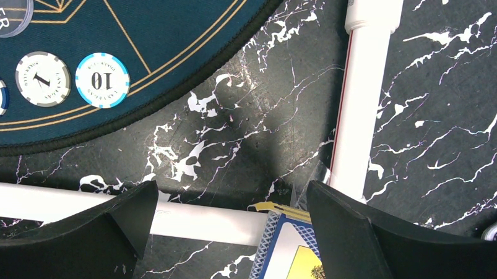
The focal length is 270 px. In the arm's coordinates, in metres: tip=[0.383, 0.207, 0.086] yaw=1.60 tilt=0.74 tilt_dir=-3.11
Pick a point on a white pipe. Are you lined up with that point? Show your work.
White pipe: at (17, 201)
Spot straight below the gripper: (231, 163)
Offset right in the image: about -0.161 m
Offset up in the image: about -0.024 m
Image right, in the arm's axes = (cos(yaw), sin(yaw)) = (cos(1.60), sin(1.60)) = (-0.029, 1.000)
Image up, in the arm's axes = (-sin(yaw), cos(yaw)) = (-1.000, -0.029)
Move = offset right * image right + offset up * image up = -0.161 * (-0.029, 1.000) + (-0.024) * (-1.000, -0.029) = (0.029, -0.160) m
New position = tip + move = (0.383, 0.207) + (0.029, -0.160) = (0.412, 0.047) m
Length of the move = sqrt(0.029^2 + (-0.160)^2) = 0.163 m
Lined up (within 0.02 m)? 0.163 >= 0.02, so no
